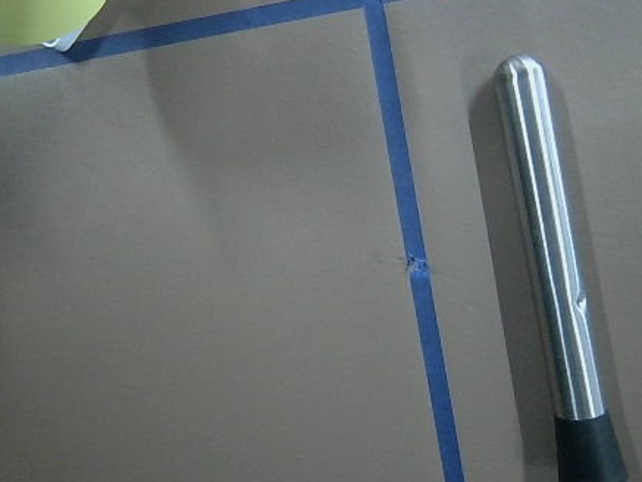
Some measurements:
Taking depth into account, the spot at pixel (268, 262) and the steel muddler at (557, 268) are 13.9 cm apart.
The steel muddler at (557, 268) lies at roughly 31.9 cm from the camera.
The z-distance from the camera to the spot at pixel (53, 421) is 35.3 cm.
The camera's distance to the spot at pixel (125, 413) comes out to 35.1 cm.
The spot at pixel (228, 157) is at a depth of 33.7 cm.
